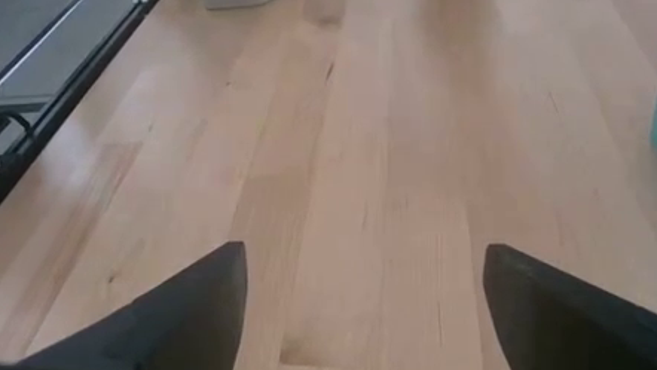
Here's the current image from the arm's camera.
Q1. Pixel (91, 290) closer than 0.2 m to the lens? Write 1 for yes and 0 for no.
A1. 0

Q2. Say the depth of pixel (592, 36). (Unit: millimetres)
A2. 387 mm

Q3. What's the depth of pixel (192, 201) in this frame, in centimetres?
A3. 32.1 cm

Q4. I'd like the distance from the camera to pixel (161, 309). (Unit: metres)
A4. 0.072 m

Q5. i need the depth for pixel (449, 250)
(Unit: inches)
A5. 10.3 in

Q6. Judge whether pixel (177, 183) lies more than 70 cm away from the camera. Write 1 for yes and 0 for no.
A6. 0

